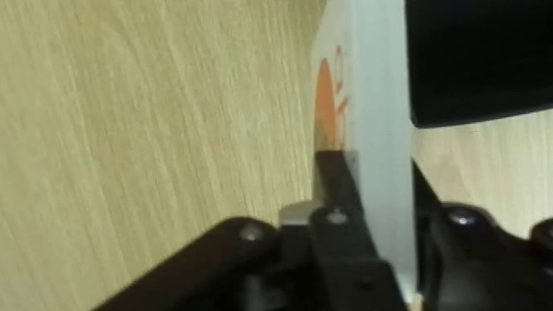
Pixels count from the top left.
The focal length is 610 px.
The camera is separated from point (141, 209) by 44.7 cm.
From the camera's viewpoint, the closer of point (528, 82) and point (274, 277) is point (274, 277).
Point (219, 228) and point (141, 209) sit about 33.6 cm from each other.
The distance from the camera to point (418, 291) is 13.8 cm.
